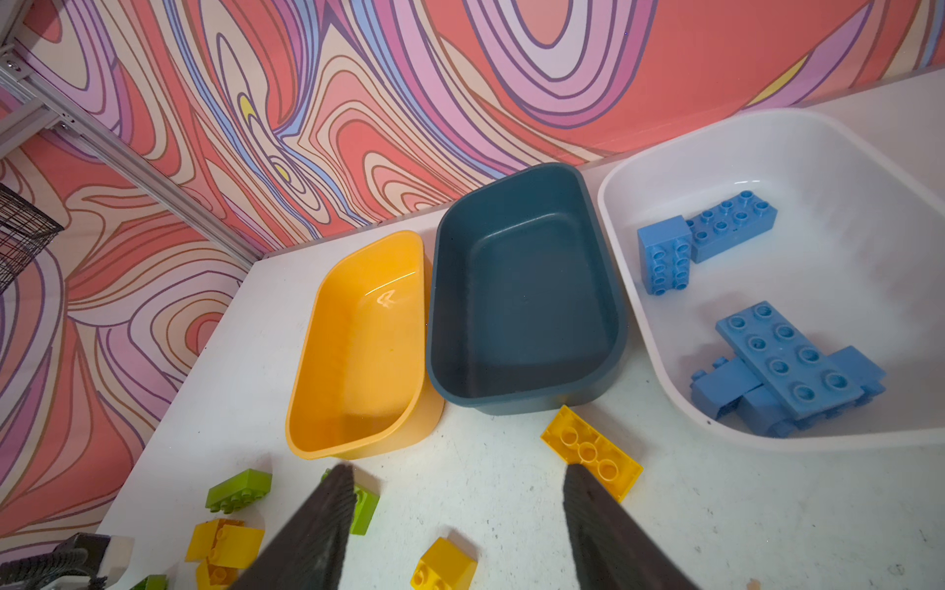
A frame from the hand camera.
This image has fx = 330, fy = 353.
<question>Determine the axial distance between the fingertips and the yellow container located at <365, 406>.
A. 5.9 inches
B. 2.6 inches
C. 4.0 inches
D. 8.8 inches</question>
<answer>D</answer>
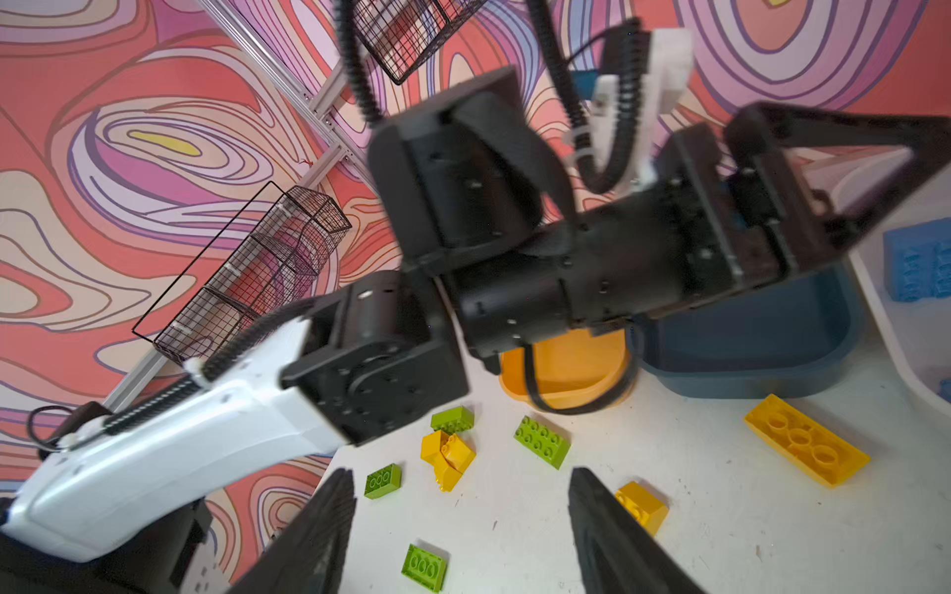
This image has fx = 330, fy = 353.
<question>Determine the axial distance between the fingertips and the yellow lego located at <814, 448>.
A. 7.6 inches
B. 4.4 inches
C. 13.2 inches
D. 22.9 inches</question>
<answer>B</answer>
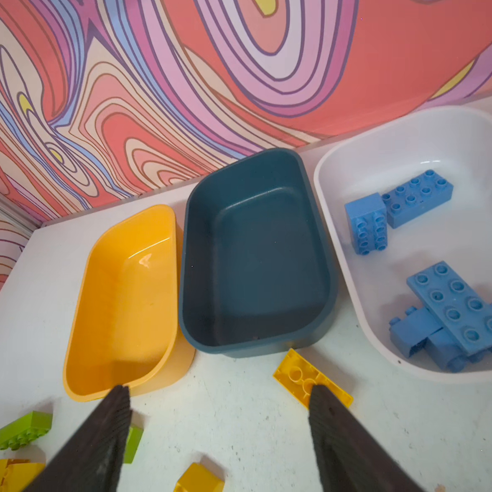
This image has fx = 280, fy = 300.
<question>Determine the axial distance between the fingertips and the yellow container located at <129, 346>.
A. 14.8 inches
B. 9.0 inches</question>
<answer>B</answer>
